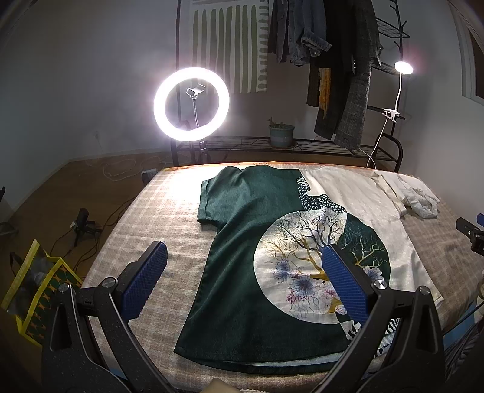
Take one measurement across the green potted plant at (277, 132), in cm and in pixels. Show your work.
Physical span ≈ 13.9 cm
Opposite edges: (269, 131), (293, 134)
Apparent span = √((293 − 269)² + (134 − 131)²) = 24 px
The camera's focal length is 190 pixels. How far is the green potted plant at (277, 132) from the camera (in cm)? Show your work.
Depth = focal length × physical span / apparent span = 190 × 13.9 / 24 = 110.0 cm
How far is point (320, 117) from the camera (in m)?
1.087
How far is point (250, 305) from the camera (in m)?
0.242
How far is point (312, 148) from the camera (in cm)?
108.2
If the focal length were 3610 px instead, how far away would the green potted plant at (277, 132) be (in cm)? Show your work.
Depth = focal length × physical span / apparent span = 3610 × 13.9 / 24 = 2090.8 cm
